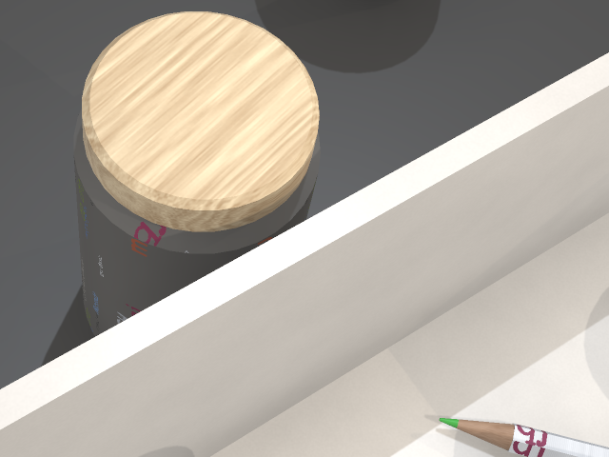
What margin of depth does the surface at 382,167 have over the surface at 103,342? 17.2 centimeters
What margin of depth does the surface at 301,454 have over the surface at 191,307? 10.9 centimeters
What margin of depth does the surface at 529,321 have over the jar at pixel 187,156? 11.8 centimeters
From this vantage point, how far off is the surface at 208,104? 33.3 centimeters
